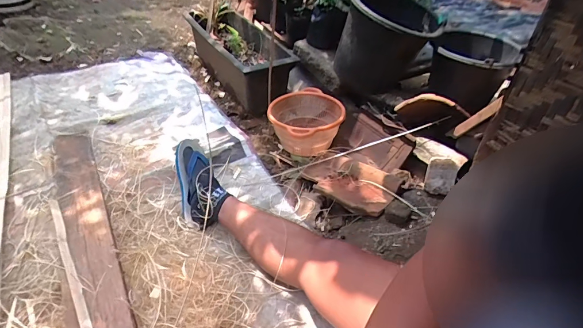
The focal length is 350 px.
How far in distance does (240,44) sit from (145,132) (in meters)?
0.55

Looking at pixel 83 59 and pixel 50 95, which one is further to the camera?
pixel 83 59

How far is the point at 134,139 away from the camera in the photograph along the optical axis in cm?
120.2

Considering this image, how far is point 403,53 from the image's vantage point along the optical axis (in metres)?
1.09

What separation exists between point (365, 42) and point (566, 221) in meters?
0.83

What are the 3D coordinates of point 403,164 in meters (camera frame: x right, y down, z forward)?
(0.336, 0.003, 1.045)

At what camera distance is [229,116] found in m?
1.31

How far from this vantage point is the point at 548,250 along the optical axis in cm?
38.4

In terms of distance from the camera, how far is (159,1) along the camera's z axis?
2.15m

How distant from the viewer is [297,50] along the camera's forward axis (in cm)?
131.9

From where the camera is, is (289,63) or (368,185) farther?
(289,63)

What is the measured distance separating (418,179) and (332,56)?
55.6cm

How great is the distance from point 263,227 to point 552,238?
54.1 centimetres

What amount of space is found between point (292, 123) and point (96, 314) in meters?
0.84

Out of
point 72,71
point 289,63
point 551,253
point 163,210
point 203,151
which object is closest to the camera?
point 551,253

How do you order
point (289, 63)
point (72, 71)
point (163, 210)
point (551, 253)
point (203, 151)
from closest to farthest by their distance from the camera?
point (551, 253) < point (163, 210) < point (203, 151) < point (289, 63) < point (72, 71)

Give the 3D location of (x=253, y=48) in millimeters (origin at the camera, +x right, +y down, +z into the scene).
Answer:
(-155, -476, 1431)

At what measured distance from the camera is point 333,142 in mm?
1185

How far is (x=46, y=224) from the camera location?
36.67 inches

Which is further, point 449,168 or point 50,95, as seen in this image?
point 50,95

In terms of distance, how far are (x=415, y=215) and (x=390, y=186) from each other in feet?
0.34

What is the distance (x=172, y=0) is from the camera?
216.9 cm

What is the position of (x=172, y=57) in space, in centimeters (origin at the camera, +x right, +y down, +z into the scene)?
(-53.4, -47.7, 156.6)
